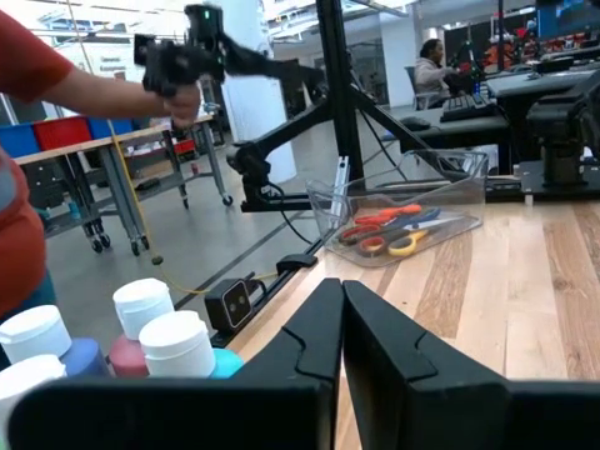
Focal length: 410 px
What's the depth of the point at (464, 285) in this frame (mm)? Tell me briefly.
Around 479 mm.
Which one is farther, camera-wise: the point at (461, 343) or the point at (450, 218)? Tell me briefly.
The point at (450, 218) is the more distant one.
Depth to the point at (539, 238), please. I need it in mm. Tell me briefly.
557 mm or so.
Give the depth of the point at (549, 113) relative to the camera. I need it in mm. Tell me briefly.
Somewhere near 631 mm.
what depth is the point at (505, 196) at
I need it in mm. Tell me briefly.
It's about 710 mm away.
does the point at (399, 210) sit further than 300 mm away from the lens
yes
